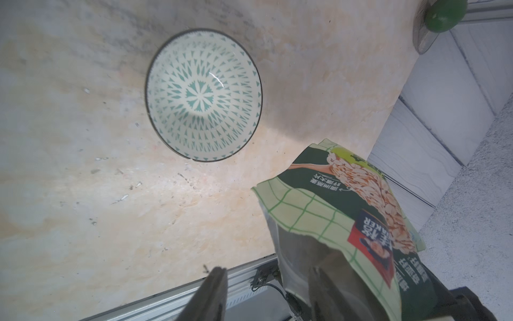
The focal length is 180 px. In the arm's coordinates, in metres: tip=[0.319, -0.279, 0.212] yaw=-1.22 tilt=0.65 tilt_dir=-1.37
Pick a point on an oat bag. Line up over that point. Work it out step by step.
Oat bag: pixel (333, 217)
Where the gripper would land: (170, 143)
Error right in the picture ≈ 0.069 m
Error up in the picture ≈ -0.008 m
Picture right, in the arm's axes = (cos(yaw), sin(yaw)) = (cos(-1.22), sin(-1.22)) = (0.344, -0.939)
Picture up, in the arm's axes = (-sin(yaw), cos(yaw)) = (0.939, 0.344)
Move = error right × picture right + error up × picture up = 0.069 × (0.344, -0.939) + (-0.008) × (0.939, 0.344) = (0.016, -0.068) m
Goal = tip + move = (0.319, -0.279) + (0.016, -0.068) = (0.335, -0.347) m
Distance to move = √(0.016² + (-0.068)²) = 0.070 m
Lined up already (within 0.02 m)? 0.070 ≥ 0.02, so no
